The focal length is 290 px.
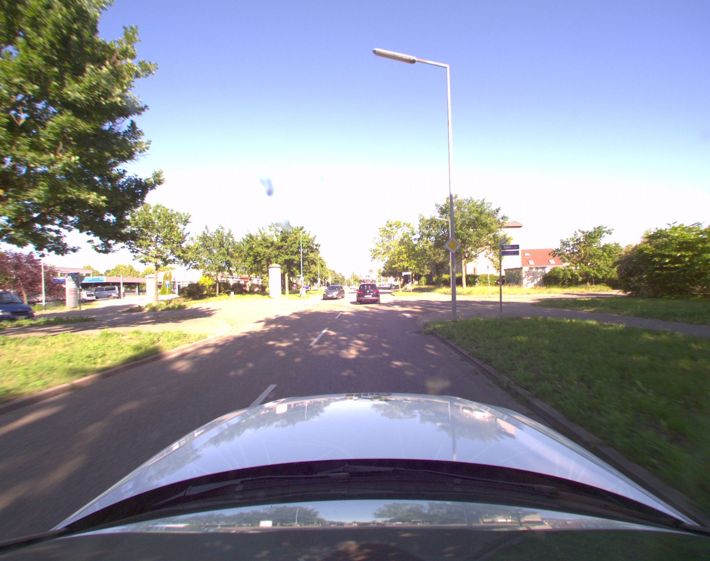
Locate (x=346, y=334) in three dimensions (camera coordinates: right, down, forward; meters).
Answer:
(-0.25, 1.68, 9.06)

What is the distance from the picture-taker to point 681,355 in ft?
14.5

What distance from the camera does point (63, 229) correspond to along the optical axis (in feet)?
33.0

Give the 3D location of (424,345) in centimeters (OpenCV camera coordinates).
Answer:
(177, 163, 720)

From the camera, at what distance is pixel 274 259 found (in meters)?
38.8

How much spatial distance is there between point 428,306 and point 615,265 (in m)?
11.4

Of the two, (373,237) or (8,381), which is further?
(373,237)

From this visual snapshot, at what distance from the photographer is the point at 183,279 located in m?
62.8

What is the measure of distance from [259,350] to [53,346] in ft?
19.2

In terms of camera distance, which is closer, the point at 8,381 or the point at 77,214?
the point at 8,381

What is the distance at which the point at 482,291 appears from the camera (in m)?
29.2

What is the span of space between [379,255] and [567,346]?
36.8 m

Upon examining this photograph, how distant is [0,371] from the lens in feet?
19.4

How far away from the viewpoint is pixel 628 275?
1661cm

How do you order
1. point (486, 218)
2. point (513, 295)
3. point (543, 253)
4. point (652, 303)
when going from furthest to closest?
point (543, 253) → point (486, 218) → point (513, 295) → point (652, 303)

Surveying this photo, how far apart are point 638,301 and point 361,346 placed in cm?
1493

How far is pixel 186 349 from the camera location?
8022 mm

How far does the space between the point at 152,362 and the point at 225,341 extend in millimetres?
2429

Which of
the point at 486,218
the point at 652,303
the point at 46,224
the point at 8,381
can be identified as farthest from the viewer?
the point at 486,218

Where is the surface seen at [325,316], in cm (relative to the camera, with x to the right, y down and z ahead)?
(-146, 181, 1447)

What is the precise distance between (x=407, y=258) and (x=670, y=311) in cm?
3018

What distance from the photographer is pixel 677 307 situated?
1078 centimetres

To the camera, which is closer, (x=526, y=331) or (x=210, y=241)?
(x=526, y=331)
